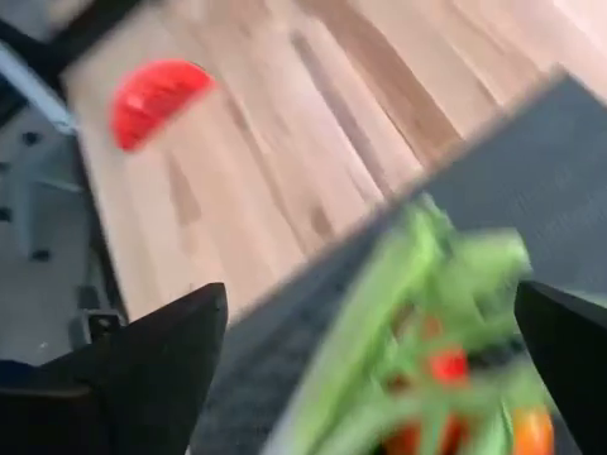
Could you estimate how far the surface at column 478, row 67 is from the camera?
approximately 14.5 inches
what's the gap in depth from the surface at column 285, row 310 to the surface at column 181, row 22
approximately 6.7 inches
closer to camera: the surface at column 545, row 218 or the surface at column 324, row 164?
the surface at column 545, row 218
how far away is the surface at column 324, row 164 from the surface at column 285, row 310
approximately 5.9 inches
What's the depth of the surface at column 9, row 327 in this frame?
approximately 71.4 inches
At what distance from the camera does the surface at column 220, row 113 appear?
approximately 19.4 inches
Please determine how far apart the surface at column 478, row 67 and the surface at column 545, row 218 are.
approximately 6.1 inches
